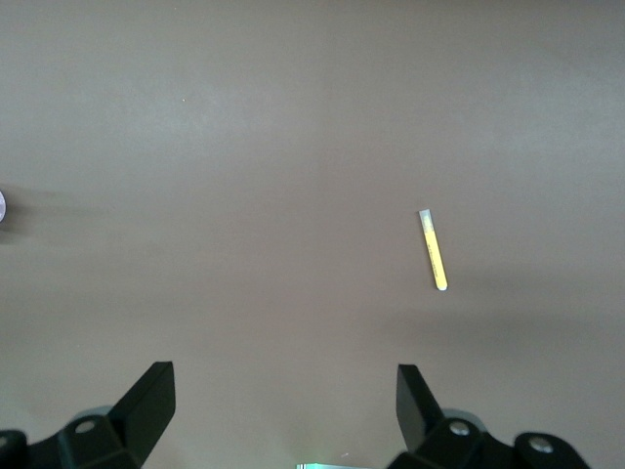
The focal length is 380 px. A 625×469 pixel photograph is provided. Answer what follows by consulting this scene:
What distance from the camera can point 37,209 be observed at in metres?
0.632

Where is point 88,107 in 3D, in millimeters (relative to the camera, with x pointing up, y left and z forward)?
(204, 361, 597)

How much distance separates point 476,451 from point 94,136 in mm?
680

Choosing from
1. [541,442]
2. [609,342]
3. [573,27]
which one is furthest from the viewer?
[609,342]

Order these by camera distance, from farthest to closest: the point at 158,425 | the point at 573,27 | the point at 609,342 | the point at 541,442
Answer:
the point at 609,342 > the point at 573,27 > the point at 158,425 > the point at 541,442

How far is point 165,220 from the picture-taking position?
620 millimetres

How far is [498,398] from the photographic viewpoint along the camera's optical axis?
0.633m

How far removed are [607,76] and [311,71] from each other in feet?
1.404

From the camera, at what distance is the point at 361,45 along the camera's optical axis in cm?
55.4

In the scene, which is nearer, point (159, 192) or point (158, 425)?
point (158, 425)

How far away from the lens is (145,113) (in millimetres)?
593

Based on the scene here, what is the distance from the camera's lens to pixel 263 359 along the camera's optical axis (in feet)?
2.133

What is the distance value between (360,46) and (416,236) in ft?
0.981

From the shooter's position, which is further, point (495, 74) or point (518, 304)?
point (518, 304)

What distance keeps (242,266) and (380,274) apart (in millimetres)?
226

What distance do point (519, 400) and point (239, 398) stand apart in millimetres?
479

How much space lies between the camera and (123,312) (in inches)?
25.72

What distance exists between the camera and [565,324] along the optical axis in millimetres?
605

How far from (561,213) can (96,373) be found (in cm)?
83.1

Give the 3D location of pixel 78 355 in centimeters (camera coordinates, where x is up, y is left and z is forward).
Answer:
(-21.5, 42.6, 67.4)

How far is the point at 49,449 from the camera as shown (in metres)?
0.103

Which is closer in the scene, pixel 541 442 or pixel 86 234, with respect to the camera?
pixel 541 442

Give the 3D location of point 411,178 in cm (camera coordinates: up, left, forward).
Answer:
(8.9, -14.9, 58.3)
